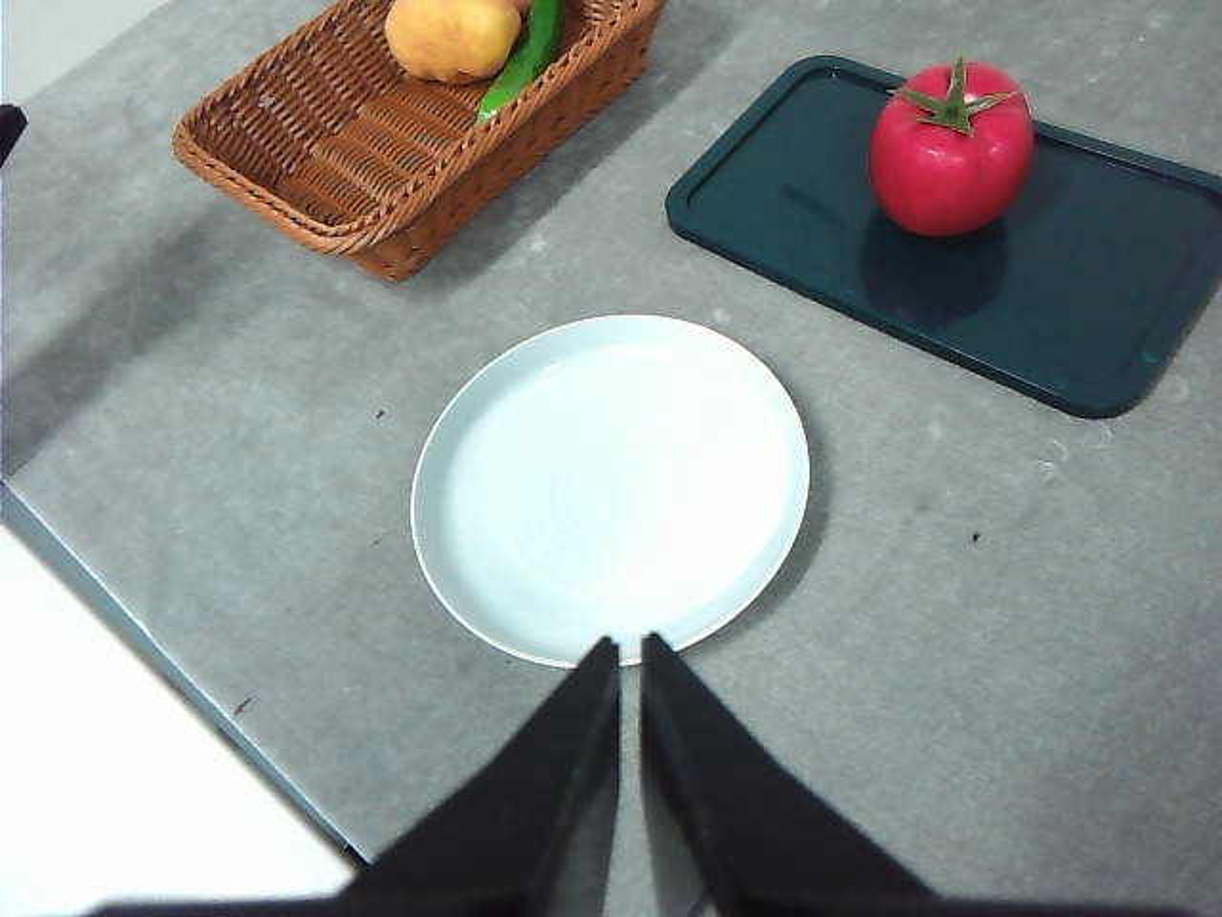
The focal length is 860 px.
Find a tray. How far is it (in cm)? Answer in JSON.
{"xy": [1072, 297], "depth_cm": 41.3}
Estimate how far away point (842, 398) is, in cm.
41.5
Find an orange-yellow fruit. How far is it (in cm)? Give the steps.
Pixel: (443, 39)
Edge pixels: (388, 42), (512, 42)
Size in pixels = 512 - 388 = 124 px
Actual size ≈ 7.7 cm
Depth = focal length × actual size / size in pixels = 860 × 7.7 / 124 = 53.4 cm
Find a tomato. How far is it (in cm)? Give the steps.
Pixel: (951, 144)
Edge pixels: (926, 69), (975, 227)
Size in pixels = √((975 - 926)² + (227 - 69)²) = 165 px
Actual size ≈ 8.1 cm
Depth = focal length × actual size / size in pixels = 860 × 8.1 / 165 = 42.2 cm
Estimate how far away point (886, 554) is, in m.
0.371
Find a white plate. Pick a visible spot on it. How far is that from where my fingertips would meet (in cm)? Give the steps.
Where the fingertips would meet: at (633, 662), depth ≈ 12.3 cm
White plate: at (613, 478), depth ≈ 40.9 cm
Forward = object depth - fingertip depth = 40.9 - 12.3 = 28.6 cm
Right of the fingertips ≈ -0.7 cm
Down from the fingertips ≈ -1.9 cm
Straight-line distance = √(forward² + right² + down²) = √(28.6² + (-0.7)² + (-1.9)²) = 28.7 cm
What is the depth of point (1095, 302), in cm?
40.9
